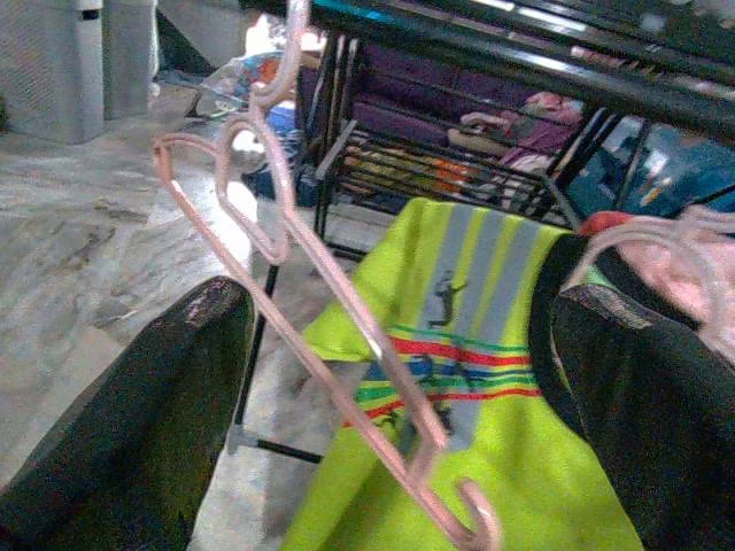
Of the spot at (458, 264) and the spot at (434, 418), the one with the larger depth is the spot at (458, 264).
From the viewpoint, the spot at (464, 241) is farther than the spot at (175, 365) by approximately 10 inches.
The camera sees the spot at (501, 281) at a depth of 12 inches.
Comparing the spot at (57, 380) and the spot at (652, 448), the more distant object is the spot at (57, 380).
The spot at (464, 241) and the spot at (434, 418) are 7 inches apart.
